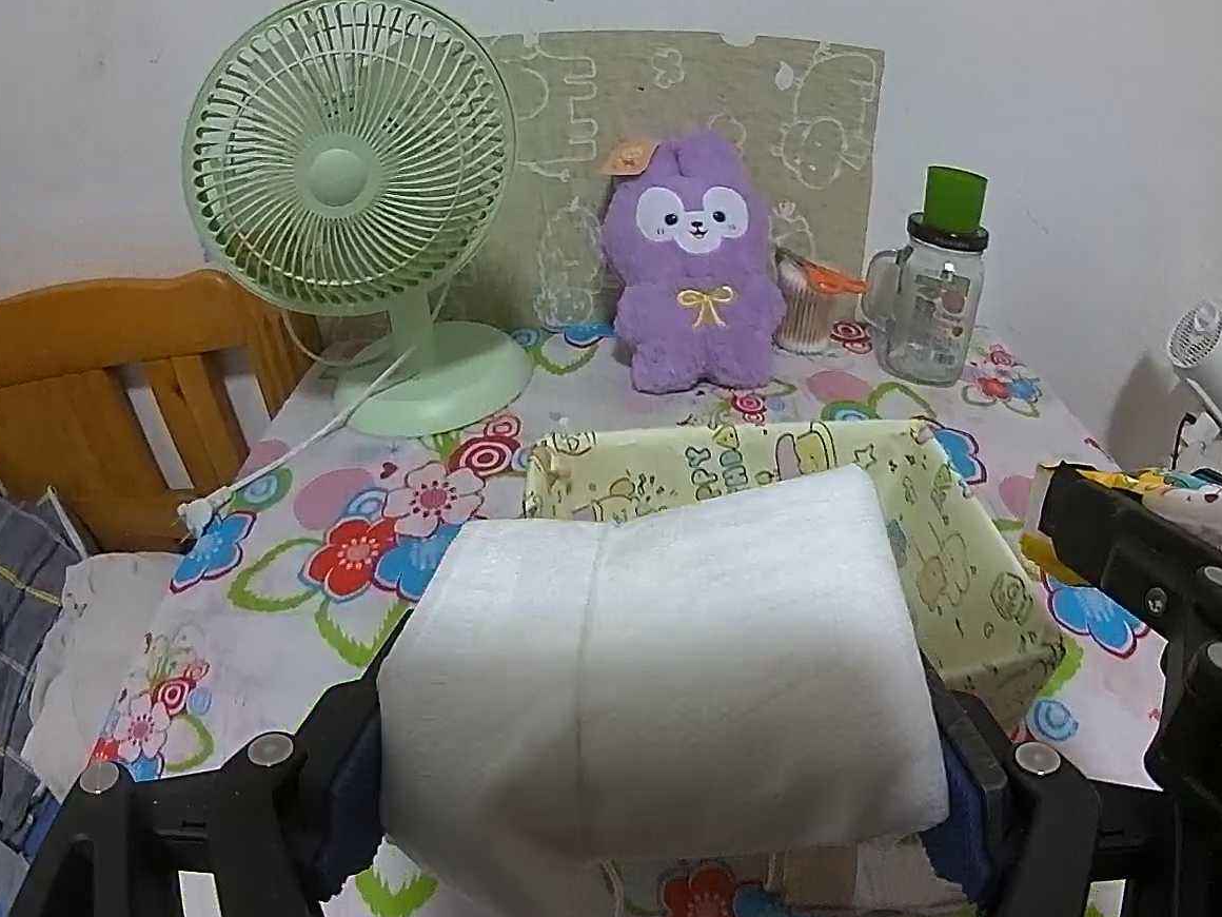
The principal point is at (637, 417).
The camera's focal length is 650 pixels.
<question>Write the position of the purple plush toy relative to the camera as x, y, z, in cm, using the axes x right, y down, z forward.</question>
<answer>(2.9, -17.1, 49.4)</answer>
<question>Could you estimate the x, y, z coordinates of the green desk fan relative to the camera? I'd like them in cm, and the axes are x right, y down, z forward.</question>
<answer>(-17.0, -18.1, 31.1)</answer>
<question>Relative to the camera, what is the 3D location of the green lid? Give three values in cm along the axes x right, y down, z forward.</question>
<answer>(24.7, -20.5, 45.3)</answer>
